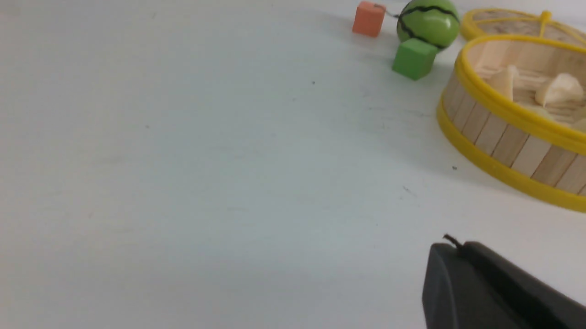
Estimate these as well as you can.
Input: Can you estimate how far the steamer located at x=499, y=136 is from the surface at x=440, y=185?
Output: 6.2cm.
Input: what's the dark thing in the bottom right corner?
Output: part of the gripper
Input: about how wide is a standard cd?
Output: a standard cd is about 12 centimetres across.
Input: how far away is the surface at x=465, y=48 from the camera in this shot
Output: 41.1cm.
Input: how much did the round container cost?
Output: can't tell from the photo
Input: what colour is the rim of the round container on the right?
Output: yellow
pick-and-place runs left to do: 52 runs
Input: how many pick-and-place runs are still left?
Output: 52 runs
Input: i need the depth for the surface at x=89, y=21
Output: 49.3cm.
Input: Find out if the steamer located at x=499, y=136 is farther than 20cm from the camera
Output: Yep.
